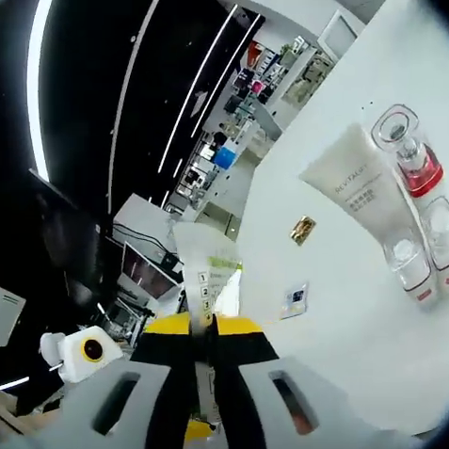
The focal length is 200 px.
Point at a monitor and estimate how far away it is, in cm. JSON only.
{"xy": [138, 268], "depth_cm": 71.8}
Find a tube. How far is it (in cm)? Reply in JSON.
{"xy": [350, 173], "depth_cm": 10.1}
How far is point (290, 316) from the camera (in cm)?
30.0
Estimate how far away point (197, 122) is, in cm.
513.7
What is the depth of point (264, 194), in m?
0.788
